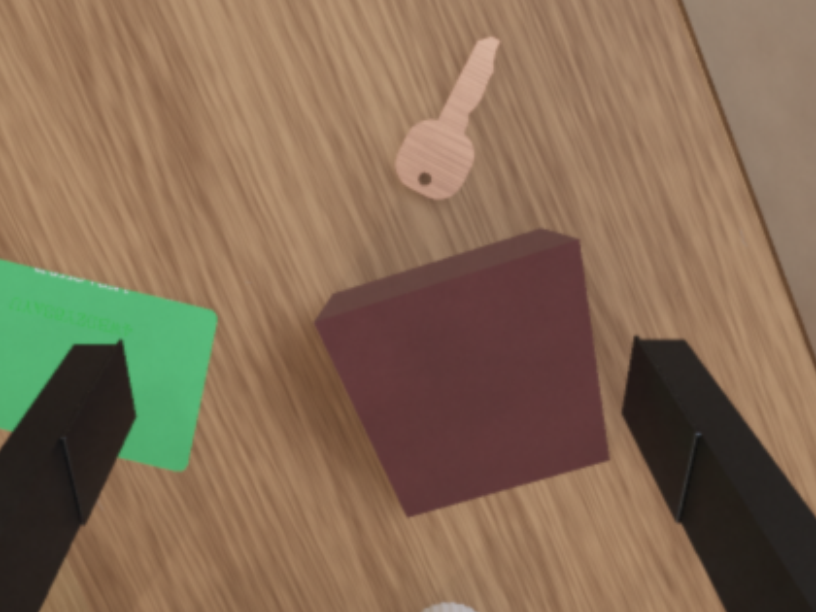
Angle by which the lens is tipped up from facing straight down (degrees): 9 degrees
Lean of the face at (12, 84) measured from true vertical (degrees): 90 degrees
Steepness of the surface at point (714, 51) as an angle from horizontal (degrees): 90 degrees
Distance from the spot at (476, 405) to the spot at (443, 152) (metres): 0.074m
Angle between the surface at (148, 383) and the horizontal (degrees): 0 degrees
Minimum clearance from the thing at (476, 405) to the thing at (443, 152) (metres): 0.017m
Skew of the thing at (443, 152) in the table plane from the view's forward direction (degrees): 29 degrees
